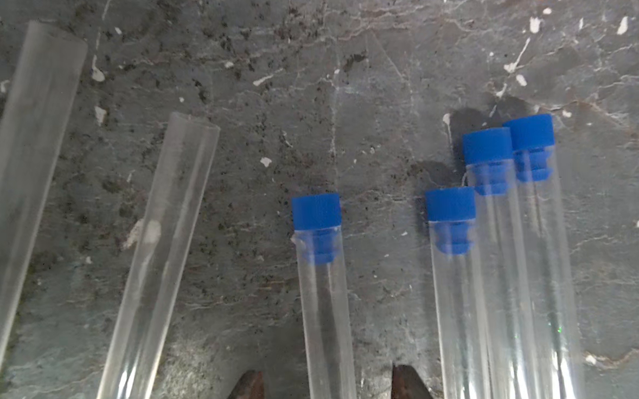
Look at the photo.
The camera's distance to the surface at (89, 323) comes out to 120 mm.
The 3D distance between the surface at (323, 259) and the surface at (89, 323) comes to 78 mm.
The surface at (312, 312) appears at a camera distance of 126 mm.
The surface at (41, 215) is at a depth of 119 mm.
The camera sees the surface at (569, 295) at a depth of 134 mm.
